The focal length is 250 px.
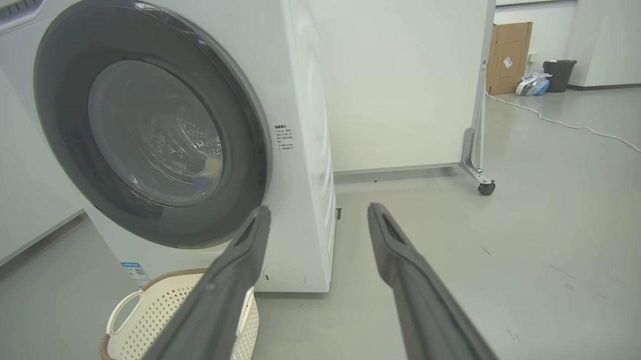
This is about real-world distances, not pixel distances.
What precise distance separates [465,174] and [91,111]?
1360 millimetres

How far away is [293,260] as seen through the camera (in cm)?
59.6

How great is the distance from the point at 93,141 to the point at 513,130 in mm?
2112

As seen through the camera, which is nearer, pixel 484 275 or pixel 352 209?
pixel 484 275

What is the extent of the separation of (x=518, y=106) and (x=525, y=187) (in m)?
1.55

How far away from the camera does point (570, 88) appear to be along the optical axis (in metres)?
2.63

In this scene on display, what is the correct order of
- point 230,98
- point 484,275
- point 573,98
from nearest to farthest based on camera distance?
1. point 230,98
2. point 484,275
3. point 573,98

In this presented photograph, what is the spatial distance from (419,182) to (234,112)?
38.55 inches

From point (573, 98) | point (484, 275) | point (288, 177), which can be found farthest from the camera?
point (573, 98)

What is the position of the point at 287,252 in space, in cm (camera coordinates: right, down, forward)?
(-7.1, 17.6, 58.5)

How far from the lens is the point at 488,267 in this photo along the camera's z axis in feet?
2.23

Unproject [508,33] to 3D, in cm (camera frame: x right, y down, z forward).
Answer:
(179.8, -137.2, 224.0)

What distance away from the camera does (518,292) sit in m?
0.60

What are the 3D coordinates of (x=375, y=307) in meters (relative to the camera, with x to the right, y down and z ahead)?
(0.147, 0.325, 0.617)

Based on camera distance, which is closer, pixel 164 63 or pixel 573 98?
pixel 164 63

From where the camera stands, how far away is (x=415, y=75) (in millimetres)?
988

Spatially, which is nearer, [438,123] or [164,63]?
[164,63]

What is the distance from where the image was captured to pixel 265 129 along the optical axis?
16.96 inches

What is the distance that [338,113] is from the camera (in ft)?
3.53

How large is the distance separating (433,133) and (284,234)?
2.841 feet

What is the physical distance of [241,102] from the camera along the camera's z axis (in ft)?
1.28

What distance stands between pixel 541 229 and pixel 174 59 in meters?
1.08

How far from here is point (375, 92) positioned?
1.03 m
